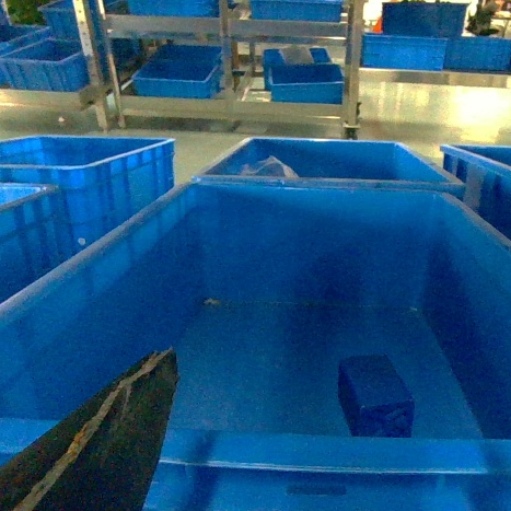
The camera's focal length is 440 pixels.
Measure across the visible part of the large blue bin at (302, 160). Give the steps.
Actual span ≈ 35.1 cm
Edge pixels: (224, 155), (445, 170)
Span in pixels = √((445 - 224)² + (170 - 155)²) = 222 px
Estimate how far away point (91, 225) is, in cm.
63.1
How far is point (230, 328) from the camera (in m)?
0.517
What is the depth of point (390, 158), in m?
0.955
